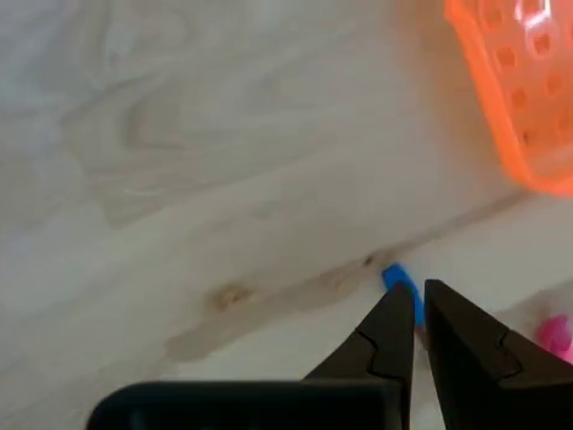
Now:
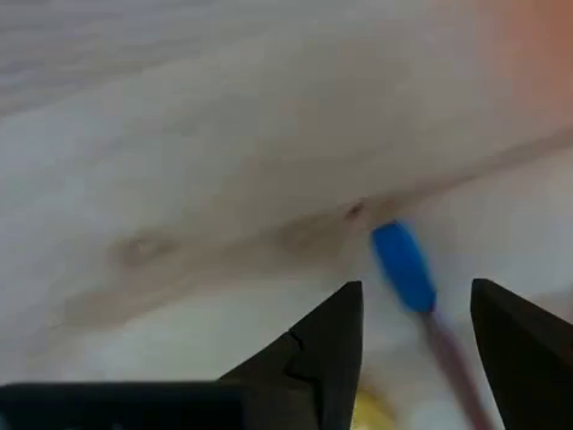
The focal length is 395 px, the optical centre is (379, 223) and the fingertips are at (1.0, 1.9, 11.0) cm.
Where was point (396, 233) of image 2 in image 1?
[396, 271]
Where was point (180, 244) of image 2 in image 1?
[253, 291]
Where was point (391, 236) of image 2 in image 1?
[393, 275]
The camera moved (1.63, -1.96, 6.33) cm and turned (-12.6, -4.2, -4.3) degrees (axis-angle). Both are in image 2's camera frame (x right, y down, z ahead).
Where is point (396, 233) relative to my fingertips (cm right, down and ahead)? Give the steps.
In image 1: (396, 271)
Lens distortion: small
With the camera's turn undone = (396, 271) rotated by (12.6, 4.2, 4.3) degrees = (425, 186)
Shift in y = 186 − 233 = -47 px
Pixels from centre = 186 − 223 = -37 px
Depth = (focal length × move down − pixels from centre × move ahead) / shift = (395 × (-1.96) − (-37) × 6.33) / (-47) = (-774.2 − (-234.21)) / (-47) = -539.99 / (-47) = 11.5 cm
Right of the camera = (x − centre x) × depth / focal length = (396 − 379) × 11.5 / 395 = 0.5 cm
Down from the camera = (y − centre y) × depth / focal length = (233 − 223) × 11.5 / 395 = 0.3 cm
From the fingertips = (right, down, depth) − fingertips = (0.5, 0.3, 11.5) − (1.0, 1.9, 11.0) = (-0.5, -1.6, 0.5) cm
Between the fingers? maybe
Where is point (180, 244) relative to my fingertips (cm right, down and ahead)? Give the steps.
In image 1: (253, 291)
Lens distortion: small
With the camera's turn undone = (253, 291) rotated by (12.6, 4.2, 4.3) degrees = (284, 195)
Shift in x = 284 − 180 = 104 px
Pixels from centre = 284 − 379 = -95 px
Depth = (focal length × move right − pixels from centre × move ahead) / shift = (395 × 1.63 − (-95) × 6.33) / 104 = (643.85 − (-601.35)) / 104 = 1245.2 / 104 = 12.0 cm
Right of the camera = (x − centre x) × depth / focal length = (180 − 379) × 12.0 / 395 = -6.0 cm
Down from the camera = (y − centre y) × depth / focal length = (244 − 223) × 12.0 / 395 = 0.6 cm
From the fingertips = (right, down, depth) − fingertips = (-6.0, 0.6, 12.0) − (1.0, 1.9, 11.0) = (-7.0, -1.3, 1.0) cm
Between the fingers? no
